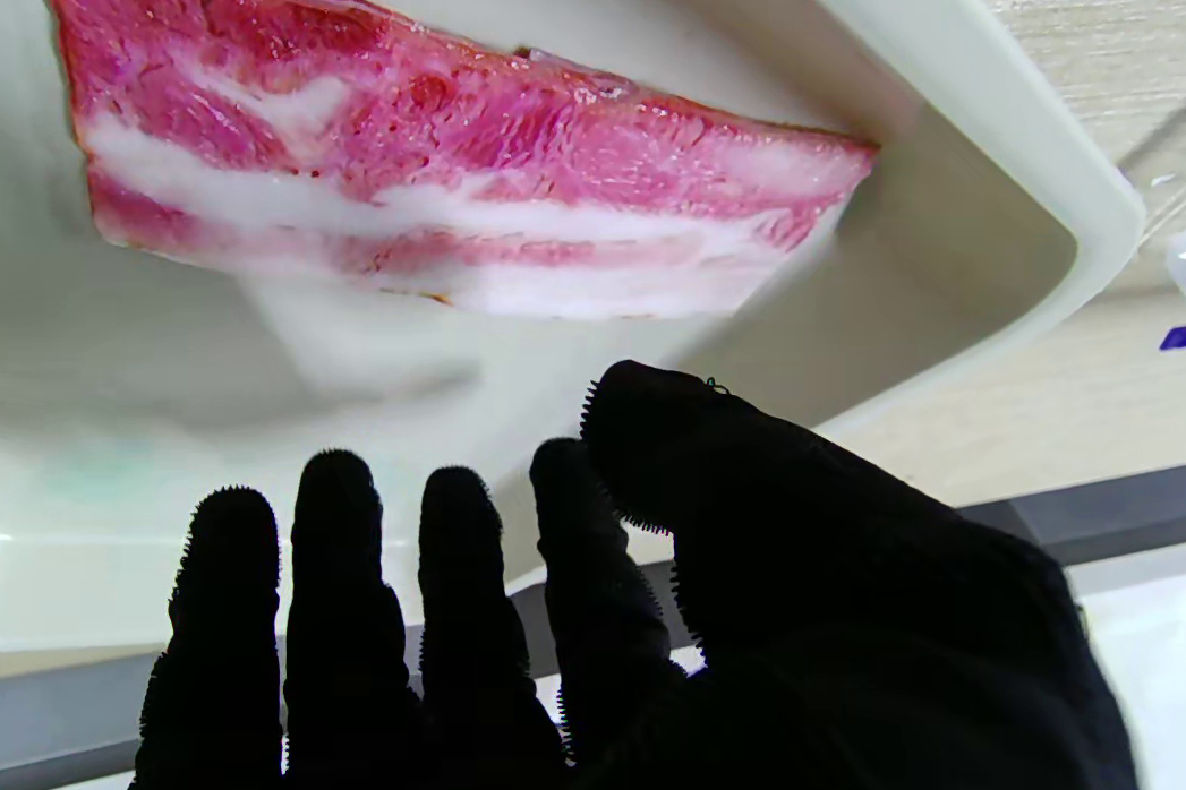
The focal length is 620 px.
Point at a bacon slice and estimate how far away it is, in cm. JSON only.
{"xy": [321, 143], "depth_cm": 11.0}
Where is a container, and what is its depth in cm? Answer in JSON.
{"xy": [79, 380], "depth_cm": 16.3}
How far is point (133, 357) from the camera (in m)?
0.16
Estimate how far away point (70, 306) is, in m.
0.14
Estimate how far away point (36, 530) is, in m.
0.23
